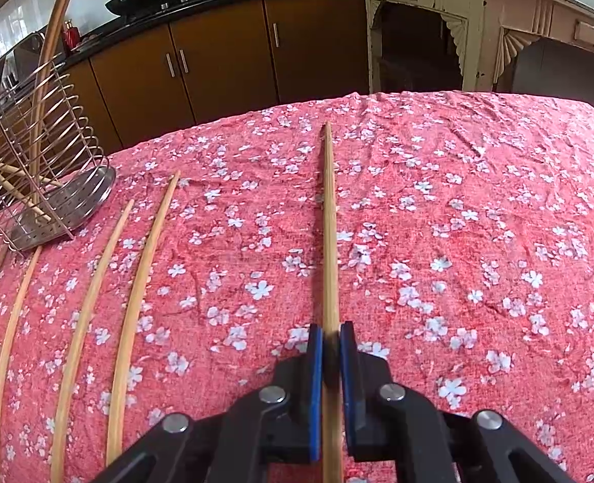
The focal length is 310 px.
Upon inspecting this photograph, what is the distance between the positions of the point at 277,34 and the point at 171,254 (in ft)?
3.834

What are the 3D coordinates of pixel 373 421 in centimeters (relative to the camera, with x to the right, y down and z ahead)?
(1.8, 4.6, 6.8)

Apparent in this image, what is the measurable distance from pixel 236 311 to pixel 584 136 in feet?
1.267

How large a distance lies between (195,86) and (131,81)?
27.8 centimetres

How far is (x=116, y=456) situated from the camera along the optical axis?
0.306 feet

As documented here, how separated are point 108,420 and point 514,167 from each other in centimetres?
29.7

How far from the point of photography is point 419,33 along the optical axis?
3.400 feet

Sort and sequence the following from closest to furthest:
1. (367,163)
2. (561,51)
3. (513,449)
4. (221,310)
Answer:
(513,449) → (221,310) → (367,163) → (561,51)

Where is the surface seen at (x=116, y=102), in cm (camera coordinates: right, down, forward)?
(-77.1, -58.5, 106.8)

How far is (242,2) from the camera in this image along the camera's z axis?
900 millimetres

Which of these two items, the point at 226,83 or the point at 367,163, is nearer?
the point at 367,163

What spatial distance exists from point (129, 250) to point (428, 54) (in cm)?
117.2

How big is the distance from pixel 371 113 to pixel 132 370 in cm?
25.9

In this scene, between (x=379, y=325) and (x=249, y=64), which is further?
(x=249, y=64)

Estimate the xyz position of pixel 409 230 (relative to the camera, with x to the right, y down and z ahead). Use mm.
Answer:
(60, -6, 160)

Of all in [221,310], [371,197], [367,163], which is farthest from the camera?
[367,163]

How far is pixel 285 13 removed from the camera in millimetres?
959

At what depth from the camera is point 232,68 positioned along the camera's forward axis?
1093mm

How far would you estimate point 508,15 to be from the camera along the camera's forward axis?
373 mm

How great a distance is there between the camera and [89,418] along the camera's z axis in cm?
10.8

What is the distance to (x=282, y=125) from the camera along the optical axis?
0.260 m

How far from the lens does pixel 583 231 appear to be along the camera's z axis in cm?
13.9

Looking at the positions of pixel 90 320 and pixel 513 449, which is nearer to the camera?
pixel 513 449
